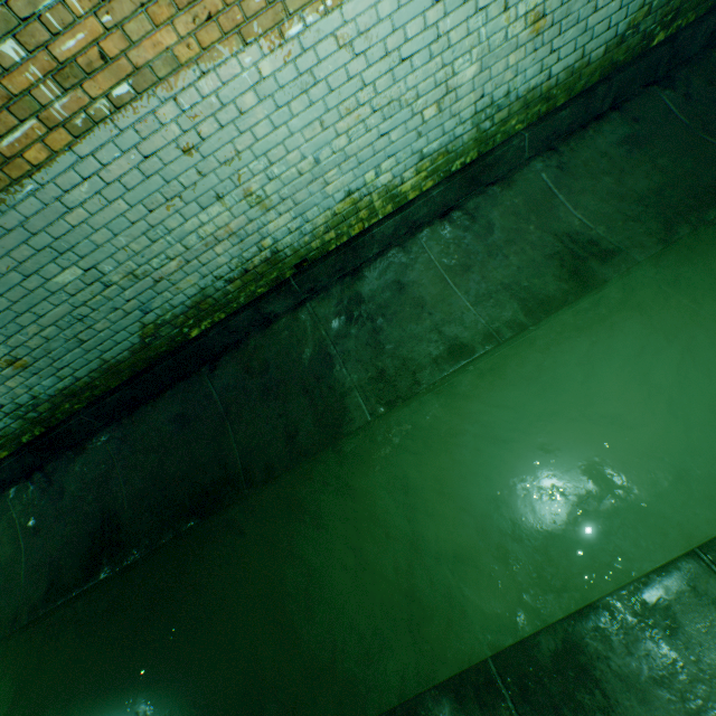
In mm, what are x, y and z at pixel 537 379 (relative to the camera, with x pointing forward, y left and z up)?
(2787, -1398, -170)

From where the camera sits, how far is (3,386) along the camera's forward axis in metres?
3.14

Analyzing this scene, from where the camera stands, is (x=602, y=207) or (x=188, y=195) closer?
(x=188, y=195)

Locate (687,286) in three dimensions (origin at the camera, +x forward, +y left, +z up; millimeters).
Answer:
(2729, -2511, 541)

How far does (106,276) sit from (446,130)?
304 cm

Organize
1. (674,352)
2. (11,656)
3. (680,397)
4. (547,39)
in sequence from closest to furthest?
1. (680,397)
2. (674,352)
3. (547,39)
4. (11,656)

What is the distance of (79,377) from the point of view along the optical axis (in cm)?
337

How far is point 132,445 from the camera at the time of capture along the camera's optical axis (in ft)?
11.9

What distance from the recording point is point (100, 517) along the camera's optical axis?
3498 millimetres

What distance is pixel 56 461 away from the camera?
12.2 ft

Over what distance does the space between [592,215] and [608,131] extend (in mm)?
866

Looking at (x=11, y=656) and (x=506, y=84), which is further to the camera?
(x=11, y=656)

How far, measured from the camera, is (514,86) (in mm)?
2996

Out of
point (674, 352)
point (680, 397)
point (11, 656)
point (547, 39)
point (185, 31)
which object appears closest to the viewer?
point (185, 31)

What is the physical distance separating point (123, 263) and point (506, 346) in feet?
10.3

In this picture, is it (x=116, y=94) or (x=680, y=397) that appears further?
(x=680, y=397)

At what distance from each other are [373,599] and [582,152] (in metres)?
4.14

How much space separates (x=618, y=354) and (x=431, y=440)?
5.01ft

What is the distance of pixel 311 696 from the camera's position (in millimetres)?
2287

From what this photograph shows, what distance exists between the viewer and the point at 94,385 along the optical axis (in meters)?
3.49

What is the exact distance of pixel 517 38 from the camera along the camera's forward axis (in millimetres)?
2744

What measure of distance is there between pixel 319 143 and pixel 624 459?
10.1ft

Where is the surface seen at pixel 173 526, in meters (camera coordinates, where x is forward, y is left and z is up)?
(3.19, 1.64, -1.50)
